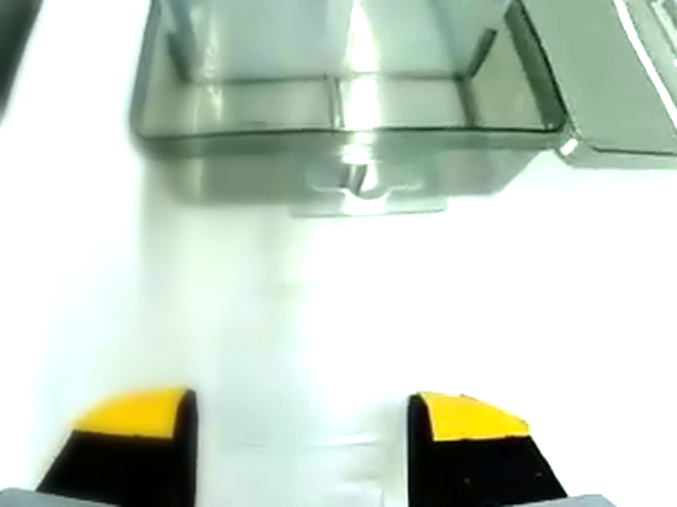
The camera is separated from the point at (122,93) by 156 mm.
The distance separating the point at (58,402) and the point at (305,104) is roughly 133 mm.
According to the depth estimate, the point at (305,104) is 159 mm from the camera.
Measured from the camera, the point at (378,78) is 165 mm away.
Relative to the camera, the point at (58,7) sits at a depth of 167 mm.
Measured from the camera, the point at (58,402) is 124 mm away.
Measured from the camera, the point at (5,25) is 186 mm away.
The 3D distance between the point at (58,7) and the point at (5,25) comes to 58 mm.
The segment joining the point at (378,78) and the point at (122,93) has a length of 98 mm.
